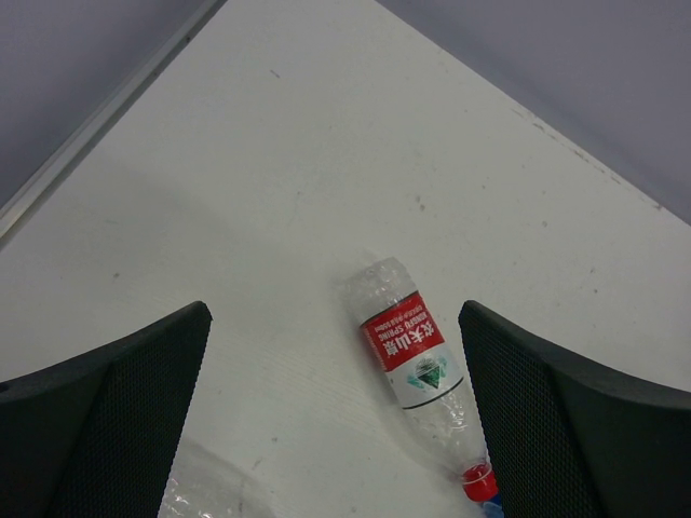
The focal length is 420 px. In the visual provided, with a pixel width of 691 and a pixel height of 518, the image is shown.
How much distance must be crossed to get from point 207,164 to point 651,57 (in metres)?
0.542

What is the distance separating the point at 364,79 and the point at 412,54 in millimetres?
92

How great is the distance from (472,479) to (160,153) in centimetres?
41.0

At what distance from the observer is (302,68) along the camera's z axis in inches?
18.78

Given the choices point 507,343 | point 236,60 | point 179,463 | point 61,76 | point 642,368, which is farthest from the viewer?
point 642,368

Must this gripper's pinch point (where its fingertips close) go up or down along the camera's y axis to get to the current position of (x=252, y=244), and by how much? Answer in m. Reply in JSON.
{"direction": "up", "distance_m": 0.041}

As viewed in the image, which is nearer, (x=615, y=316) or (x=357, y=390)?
(x=357, y=390)

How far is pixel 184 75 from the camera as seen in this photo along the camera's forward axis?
0.423 metres

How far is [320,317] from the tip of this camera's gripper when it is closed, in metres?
0.254

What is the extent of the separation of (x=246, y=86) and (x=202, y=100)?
5.1 cm

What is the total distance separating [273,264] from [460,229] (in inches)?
8.74

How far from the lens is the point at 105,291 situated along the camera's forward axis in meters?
0.342

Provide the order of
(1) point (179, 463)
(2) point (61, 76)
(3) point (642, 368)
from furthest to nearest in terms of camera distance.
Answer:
(3) point (642, 368)
(2) point (61, 76)
(1) point (179, 463)

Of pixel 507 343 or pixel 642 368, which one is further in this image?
pixel 642 368

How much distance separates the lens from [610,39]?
511 mm

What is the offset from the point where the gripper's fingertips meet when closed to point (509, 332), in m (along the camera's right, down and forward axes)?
(0.049, -0.006, -0.039)

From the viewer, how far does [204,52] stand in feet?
1.441

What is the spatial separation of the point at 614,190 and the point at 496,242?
0.828 feet

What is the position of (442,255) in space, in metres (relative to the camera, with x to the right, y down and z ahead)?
(0.100, -0.008, 0.469)

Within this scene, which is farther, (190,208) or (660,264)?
(660,264)

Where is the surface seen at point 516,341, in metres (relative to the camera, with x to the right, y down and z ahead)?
(0.040, 0.019, 0.102)

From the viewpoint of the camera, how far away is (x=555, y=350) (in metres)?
0.097

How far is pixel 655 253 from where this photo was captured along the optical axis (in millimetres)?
602

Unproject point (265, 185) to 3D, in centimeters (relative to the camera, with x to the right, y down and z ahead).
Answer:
(-8.7, -7.7, 41.9)

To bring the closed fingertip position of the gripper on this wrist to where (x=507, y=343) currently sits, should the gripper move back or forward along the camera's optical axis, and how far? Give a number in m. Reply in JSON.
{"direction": "back", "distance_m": 0.045}

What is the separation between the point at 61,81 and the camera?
14.54 inches

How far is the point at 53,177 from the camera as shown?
35.7 cm
